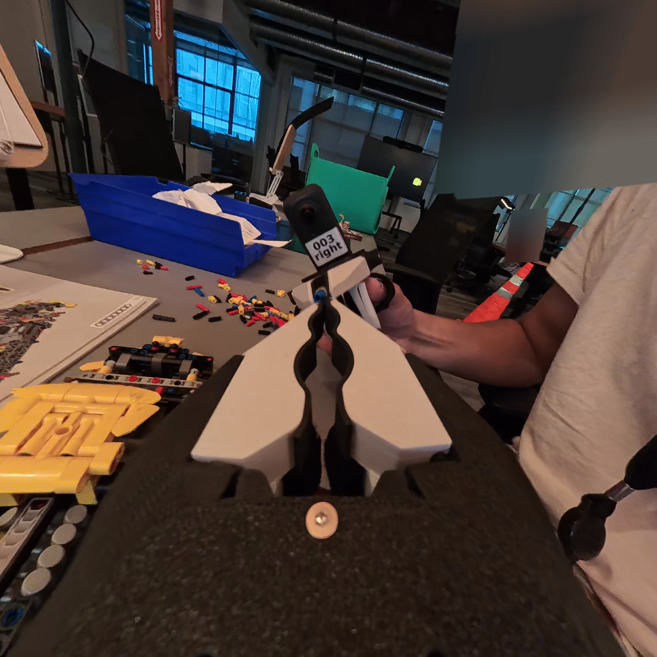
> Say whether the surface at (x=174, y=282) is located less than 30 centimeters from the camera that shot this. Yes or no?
No
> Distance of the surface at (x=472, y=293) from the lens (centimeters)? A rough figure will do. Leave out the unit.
378
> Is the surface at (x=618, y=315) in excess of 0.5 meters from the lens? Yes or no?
No
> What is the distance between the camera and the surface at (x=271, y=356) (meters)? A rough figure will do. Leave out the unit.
0.09
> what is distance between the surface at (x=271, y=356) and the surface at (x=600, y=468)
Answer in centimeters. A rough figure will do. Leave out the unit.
33
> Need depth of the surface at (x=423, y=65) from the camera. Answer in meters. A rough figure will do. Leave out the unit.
4.10
